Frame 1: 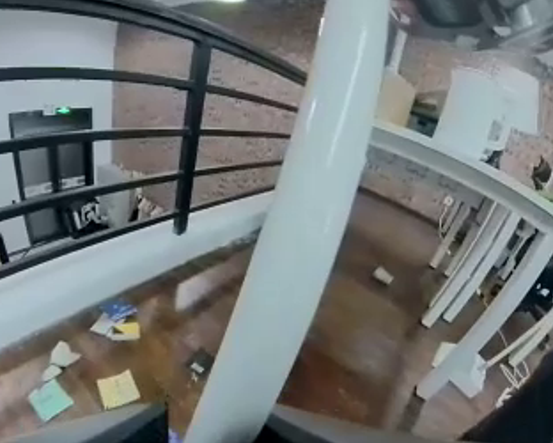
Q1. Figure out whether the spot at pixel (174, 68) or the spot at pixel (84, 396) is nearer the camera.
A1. The spot at pixel (84, 396)

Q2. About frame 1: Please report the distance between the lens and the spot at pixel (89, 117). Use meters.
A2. 5.06 metres

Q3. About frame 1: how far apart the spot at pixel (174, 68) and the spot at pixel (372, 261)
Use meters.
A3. 4.72 metres

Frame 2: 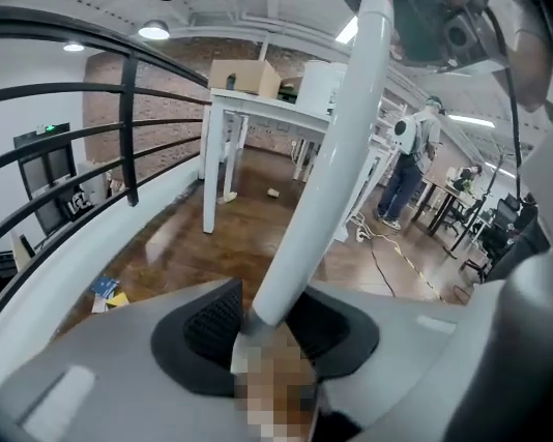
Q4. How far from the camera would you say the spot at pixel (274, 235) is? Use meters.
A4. 1.07 metres

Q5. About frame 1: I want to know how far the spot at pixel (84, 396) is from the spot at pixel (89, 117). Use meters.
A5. 6.54 metres

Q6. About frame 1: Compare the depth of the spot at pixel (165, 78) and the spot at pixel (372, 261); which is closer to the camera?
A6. The spot at pixel (165, 78)

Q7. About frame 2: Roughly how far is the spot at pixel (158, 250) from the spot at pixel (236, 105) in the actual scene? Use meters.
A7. 0.80 metres

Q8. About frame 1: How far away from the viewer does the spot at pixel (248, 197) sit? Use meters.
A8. 1.70 metres

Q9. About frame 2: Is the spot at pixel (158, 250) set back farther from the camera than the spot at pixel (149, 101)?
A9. No

